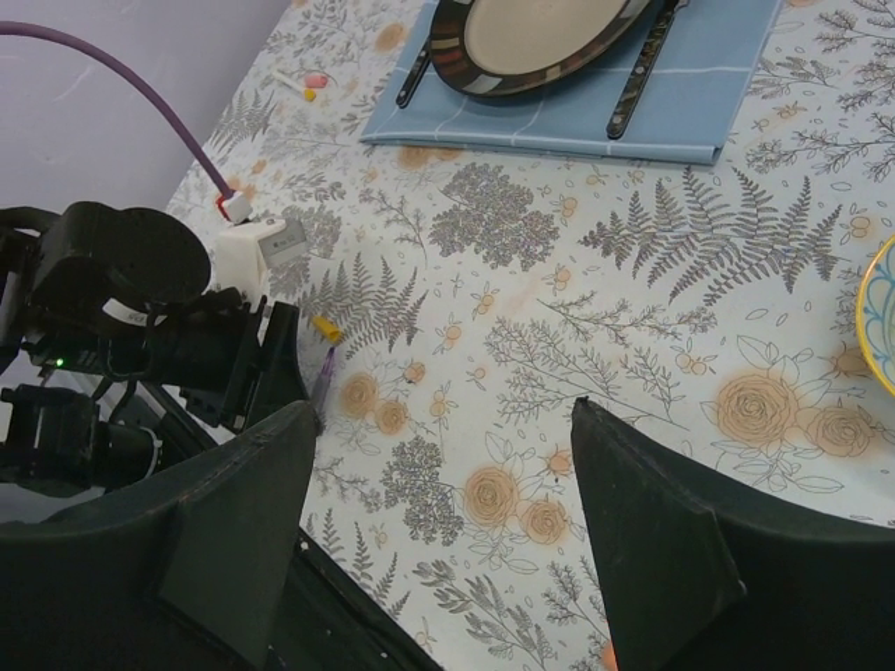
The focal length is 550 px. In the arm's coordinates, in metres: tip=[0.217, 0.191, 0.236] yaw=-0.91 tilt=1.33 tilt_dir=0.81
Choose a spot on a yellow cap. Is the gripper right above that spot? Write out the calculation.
Yellow cap: pixel (327, 329)
Where the gripper would land: (632, 505)
Error right in the picture ≈ -0.243 m
Error up in the picture ≈ 0.165 m
Picture right, in the arm's axes = (cos(yaw), sin(yaw)) = (cos(-0.91), sin(-0.91)) = (0.614, -0.790)
Picture up, in the arm's axes = (-sin(yaw), cos(yaw)) = (0.790, 0.614)
Move = error right · picture right + error up · picture up = -0.243 · (0.614, -0.790) + 0.165 · (0.790, 0.614) = (-0.019, 0.293) m
Goal = tip + move = (0.217, 0.191) + (-0.019, 0.293) = (0.198, 0.484) m
Distance to move = √((-0.019)² + 0.293²) = 0.294 m
Lined up (within 0.02 m)? 0.294 ≥ 0.02, so no
